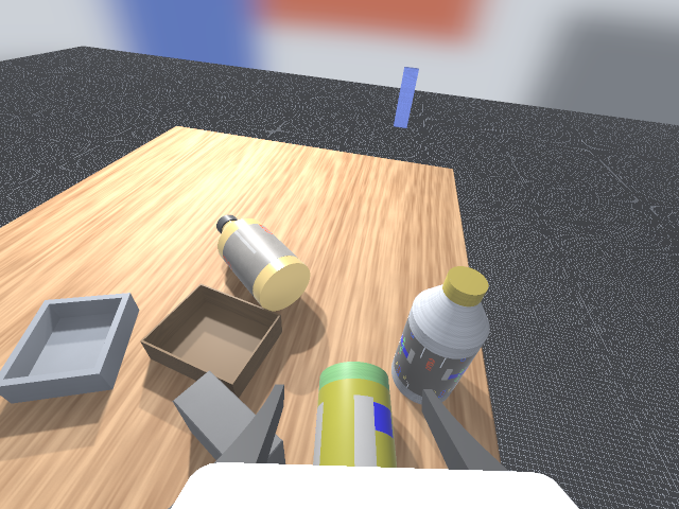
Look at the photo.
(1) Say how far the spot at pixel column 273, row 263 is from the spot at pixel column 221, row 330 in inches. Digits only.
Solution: 3.7
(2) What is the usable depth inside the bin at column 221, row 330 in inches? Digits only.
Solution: 1.2
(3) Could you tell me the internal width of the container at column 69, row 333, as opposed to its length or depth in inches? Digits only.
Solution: 2.7
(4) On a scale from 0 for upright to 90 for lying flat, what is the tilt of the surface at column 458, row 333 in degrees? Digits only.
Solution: 34
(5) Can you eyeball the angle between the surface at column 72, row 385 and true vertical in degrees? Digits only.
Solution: 0
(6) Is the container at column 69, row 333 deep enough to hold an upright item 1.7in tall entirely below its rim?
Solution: No.
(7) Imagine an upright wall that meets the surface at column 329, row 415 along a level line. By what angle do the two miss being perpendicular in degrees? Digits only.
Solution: 45
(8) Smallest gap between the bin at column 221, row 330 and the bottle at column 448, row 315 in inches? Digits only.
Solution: 4.9
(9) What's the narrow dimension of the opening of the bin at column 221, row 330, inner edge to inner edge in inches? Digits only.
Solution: 3.1
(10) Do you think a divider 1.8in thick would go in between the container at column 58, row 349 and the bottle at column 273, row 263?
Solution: Yes.
